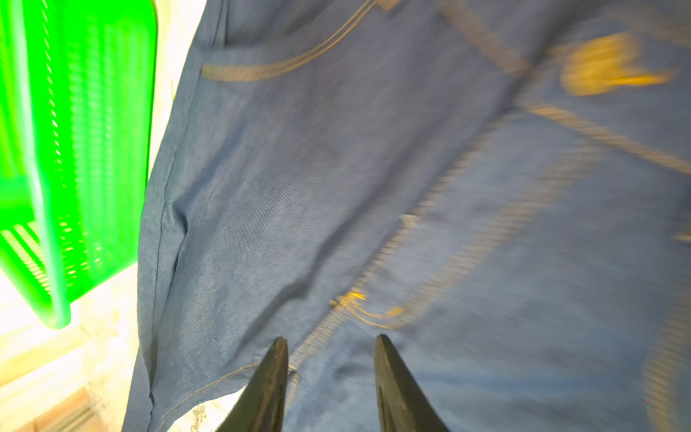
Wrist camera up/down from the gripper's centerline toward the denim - Up
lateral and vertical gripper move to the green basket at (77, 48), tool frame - 17.7 centimetres left, then 10.7 centimetres up
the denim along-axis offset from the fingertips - 8.8 centimetres
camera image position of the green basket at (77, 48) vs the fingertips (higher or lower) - Higher
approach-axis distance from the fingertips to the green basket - 14.4 centimetres
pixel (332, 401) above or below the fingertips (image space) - Below
